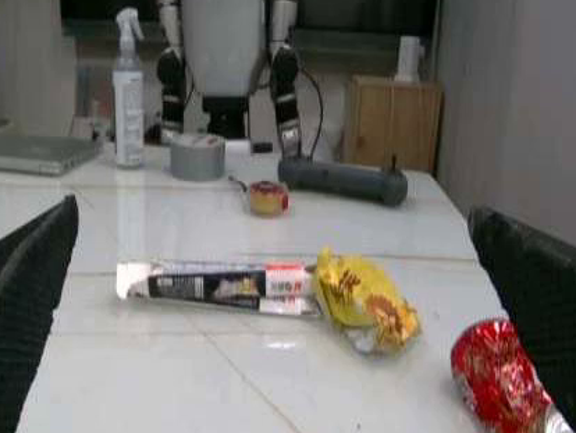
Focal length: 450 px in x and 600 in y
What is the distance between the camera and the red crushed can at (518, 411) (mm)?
approximately 333 mm
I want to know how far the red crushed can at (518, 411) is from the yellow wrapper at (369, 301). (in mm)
approximately 141 mm
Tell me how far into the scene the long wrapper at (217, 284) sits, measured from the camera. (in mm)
approximately 437 mm
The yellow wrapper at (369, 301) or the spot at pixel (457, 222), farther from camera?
the spot at pixel (457, 222)
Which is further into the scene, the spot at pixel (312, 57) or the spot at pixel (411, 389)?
the spot at pixel (312, 57)
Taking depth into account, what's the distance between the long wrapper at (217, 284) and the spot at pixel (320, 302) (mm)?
approximately 101 mm
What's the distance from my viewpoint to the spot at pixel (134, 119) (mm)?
approximately 798 mm
